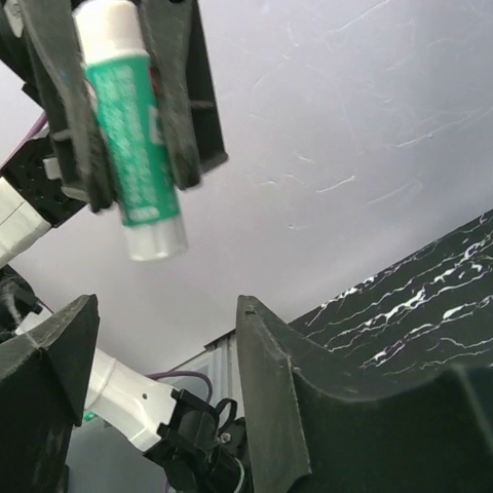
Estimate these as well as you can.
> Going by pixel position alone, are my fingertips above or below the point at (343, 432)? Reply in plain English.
In the photo, the fingertips are above the point at (343, 432).
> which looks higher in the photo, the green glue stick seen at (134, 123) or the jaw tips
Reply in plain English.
In the photo, the green glue stick seen at (134, 123) appears higher than the jaw tips.
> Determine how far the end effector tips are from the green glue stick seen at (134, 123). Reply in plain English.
The Euclidean distance from the gripper fingertips to the green glue stick seen at (134, 123) is 5.9 centimetres.
